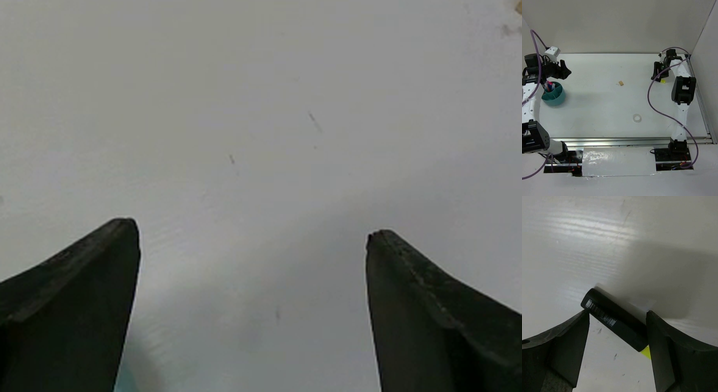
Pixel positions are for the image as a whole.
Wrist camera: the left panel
depth from camera for pixel (x=344, y=99) Answer: 43.4 centimeters
Depth-wise, which is further back, pixel (x=193, y=279) or pixel (x=441, y=316)? Answer: pixel (x=193, y=279)
What's the camera depth reading for pixel (x=257, y=42)? Answer: 43.7 centimeters
distance camera pixel (x=399, y=66) Answer: 44.3 centimeters
Please report the distance between the lens and pixel (x=300, y=183). Answer: 41.9 centimeters
In this picture, how far from the camera is pixel (x=1, y=152)? Answer: 40.6 centimeters
